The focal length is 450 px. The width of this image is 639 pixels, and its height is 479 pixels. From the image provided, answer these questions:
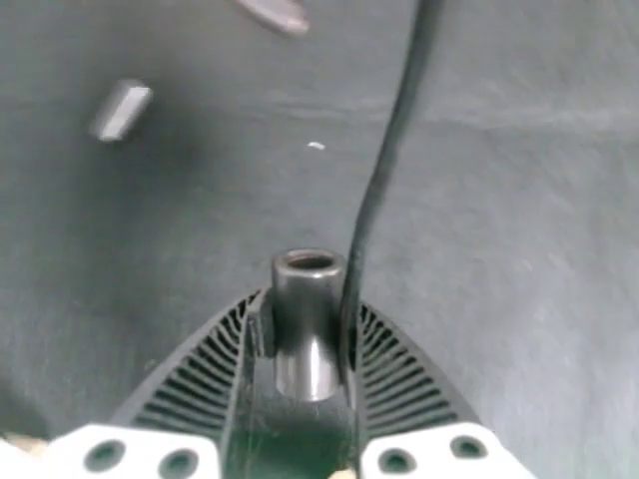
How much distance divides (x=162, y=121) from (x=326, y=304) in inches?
8.08

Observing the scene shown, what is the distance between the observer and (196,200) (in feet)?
0.88

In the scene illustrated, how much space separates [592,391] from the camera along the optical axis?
0.24 m

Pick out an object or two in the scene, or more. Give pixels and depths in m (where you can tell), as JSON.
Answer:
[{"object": "dark table", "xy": [519, 200], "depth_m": 0.247}, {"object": "loose sleeve", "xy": [121, 111], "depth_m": 0.271}, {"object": "black cable", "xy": [391, 150]}]

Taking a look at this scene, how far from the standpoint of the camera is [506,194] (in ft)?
0.81

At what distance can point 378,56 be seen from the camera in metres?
0.25

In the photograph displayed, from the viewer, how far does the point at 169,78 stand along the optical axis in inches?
10.54

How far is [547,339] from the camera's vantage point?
246 millimetres

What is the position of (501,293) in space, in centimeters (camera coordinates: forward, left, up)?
(24.8, -9.4, -3.0)

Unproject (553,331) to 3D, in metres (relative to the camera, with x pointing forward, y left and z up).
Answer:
(0.245, -0.121, -0.050)

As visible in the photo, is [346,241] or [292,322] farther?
[346,241]

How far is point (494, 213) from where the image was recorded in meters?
0.25

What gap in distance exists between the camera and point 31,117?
277mm

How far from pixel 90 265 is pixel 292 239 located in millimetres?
125

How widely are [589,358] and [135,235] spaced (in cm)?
26.6

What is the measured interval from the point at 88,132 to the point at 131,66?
0.05 meters

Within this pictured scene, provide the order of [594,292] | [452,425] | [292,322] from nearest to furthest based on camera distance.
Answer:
1. [452,425]
2. [292,322]
3. [594,292]
